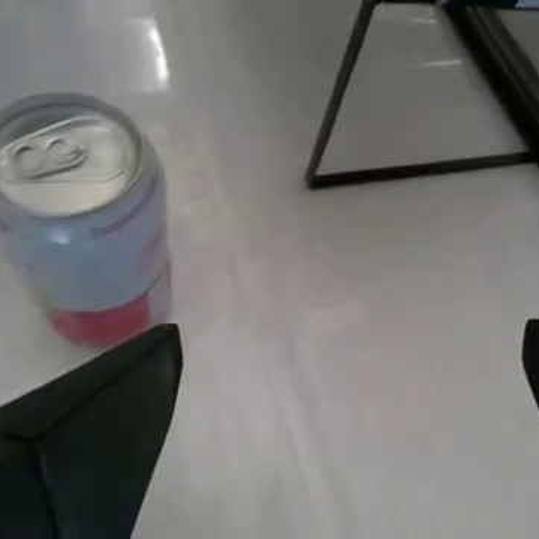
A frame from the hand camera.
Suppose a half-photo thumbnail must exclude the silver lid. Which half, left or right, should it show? Right.
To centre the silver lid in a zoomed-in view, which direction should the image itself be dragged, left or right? Right.
